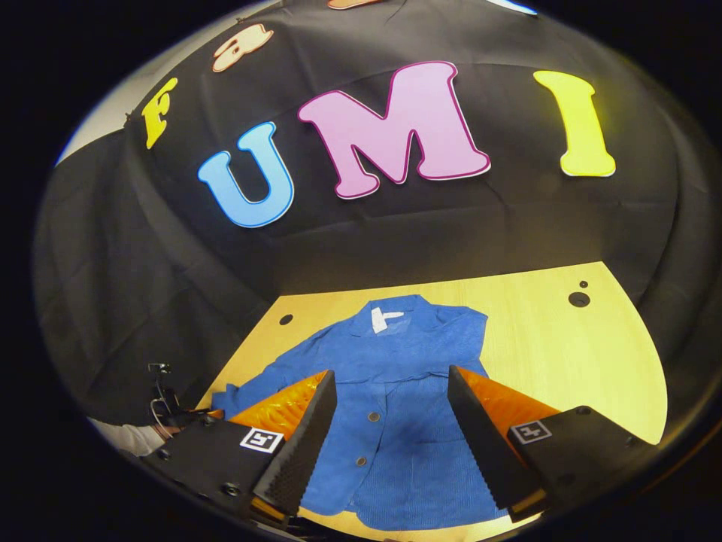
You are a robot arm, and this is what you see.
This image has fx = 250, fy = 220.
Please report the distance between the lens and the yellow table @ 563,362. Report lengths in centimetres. That's 30.1 cm.
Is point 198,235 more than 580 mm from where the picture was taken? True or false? true
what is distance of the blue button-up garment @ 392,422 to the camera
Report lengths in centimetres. 33.6 cm or so.
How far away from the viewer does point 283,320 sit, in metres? Depth: 0.790 m.
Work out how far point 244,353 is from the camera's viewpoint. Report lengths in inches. Maybe 27.2 in.
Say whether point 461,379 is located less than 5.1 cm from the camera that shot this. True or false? false
